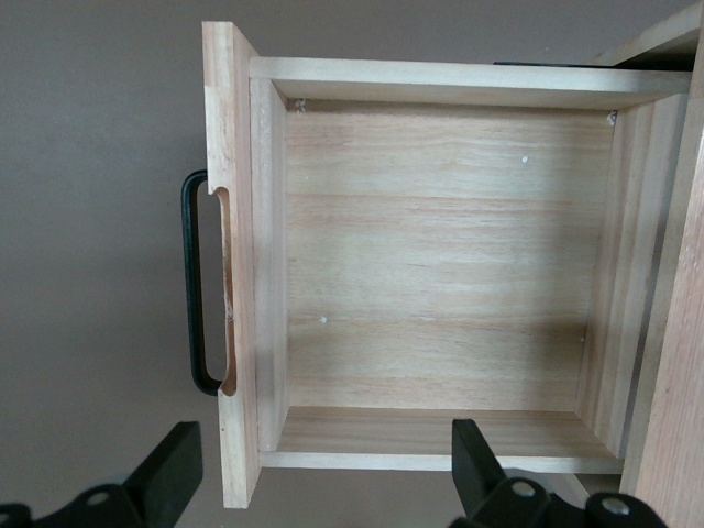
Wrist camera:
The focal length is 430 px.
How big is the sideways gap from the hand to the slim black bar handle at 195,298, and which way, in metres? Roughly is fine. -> Best guess: 0.10 m left.
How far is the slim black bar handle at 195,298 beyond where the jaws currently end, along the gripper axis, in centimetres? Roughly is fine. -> 15 cm or so.
